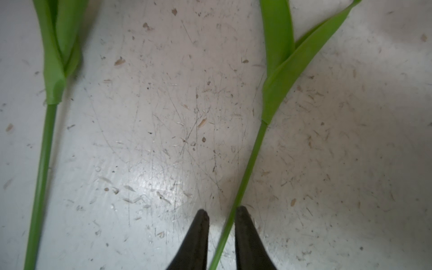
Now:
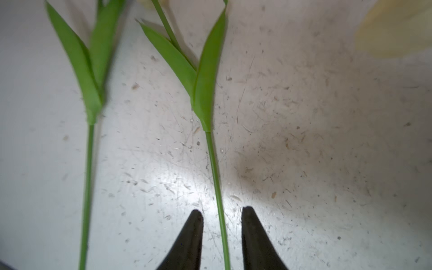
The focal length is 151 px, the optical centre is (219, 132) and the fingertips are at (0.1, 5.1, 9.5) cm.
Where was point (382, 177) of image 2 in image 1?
[406, 180]
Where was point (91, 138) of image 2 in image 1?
[52, 129]
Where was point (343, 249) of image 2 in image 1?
[365, 261]
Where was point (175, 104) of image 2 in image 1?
[174, 89]
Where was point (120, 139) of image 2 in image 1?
[95, 132]
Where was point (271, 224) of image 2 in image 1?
[289, 237]
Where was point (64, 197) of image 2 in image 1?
[5, 212]
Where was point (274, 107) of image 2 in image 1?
[297, 99]
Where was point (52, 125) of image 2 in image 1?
out of view
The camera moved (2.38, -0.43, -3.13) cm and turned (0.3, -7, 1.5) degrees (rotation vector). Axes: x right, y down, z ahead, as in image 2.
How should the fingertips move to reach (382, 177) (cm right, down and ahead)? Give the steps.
In image 1: (406, 180)
Lens distortion: small
With the camera's turn undone = (406, 180) rotated by (-0.3, 7, -1.5) degrees = (463, 184)
Shift in x = 463 − 382 = 81 px
Pixels from centre = 463 − 219 = 244 px
Depth = (focal length × move right − pixels from centre × move ahead) / shift = (151 × 2.38 − 244 × (-3.13)) / 81 = (359.38 − (-763.72)) / 81 = 1123.1 / 81 = 13.9 cm
Right of the camera ≈ 15.0 cm
Down from the camera ≈ 3.9 cm
From the fingertips = (right, down, depth) − fingertips = (15.0, 3.9, 13.9) − (0.1, 5.1, 9.5) = (14.9, -1.2, 4.4) cm
Is that point where the fingertips would close? no
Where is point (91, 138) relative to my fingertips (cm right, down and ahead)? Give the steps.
In image 1: (52, 129)
Lens distortion: small
With the camera's turn undone = (52, 129) rotated by (-0.3, 7, -1.5) degrees = (88, 134)
Shift in y = 134 − 138 = -4 px, too small to triangulate
Depth ≈ 16.1 cm
Right of the camera = (x − centre x) × depth / focal length = (91 − 219) × 16.1 / 151 = -13.6 cm
Down from the camera = (y − centre y) × depth / focal length = (138 − 132) × 16.1 / 151 = 0.6 cm
From the fingertips = (right, down, depth) − fingertips = (-13.6, 0.6, 16.1) − (0.1, 5.1, 9.5) = (-13.7, -4.5, 6.6) cm
Is that point where the fingertips would close? no
